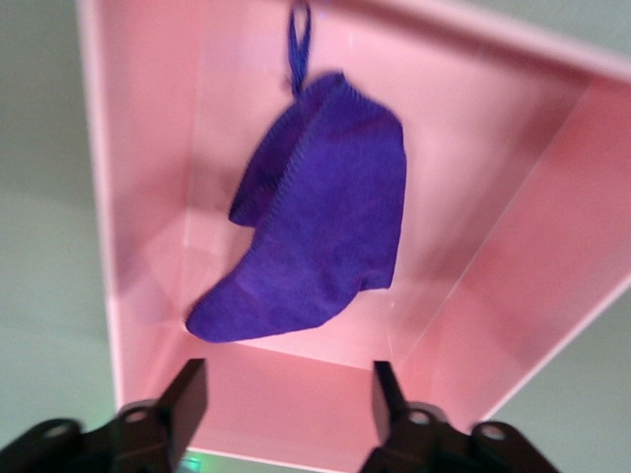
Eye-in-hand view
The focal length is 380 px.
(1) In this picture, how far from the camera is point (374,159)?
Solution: 22.3 centimeters
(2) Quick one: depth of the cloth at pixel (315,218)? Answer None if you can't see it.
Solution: 23.6 centimeters
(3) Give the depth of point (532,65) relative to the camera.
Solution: 21.4 centimeters
